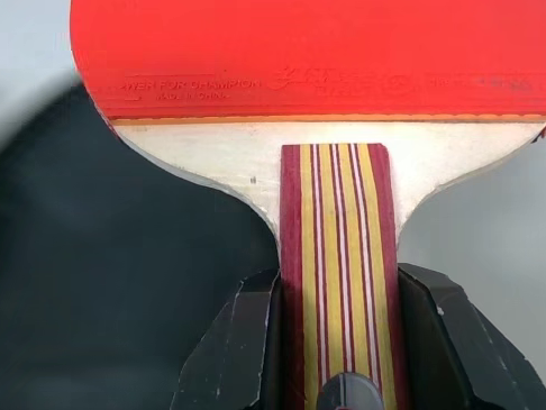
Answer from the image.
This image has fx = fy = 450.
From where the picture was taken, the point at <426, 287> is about 0.076 m away.
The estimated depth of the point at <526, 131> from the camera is 0.110 m.
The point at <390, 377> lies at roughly 0.077 m from the camera.
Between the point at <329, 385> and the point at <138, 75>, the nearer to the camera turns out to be the point at <329, 385>.
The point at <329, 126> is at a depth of 0.111 m.
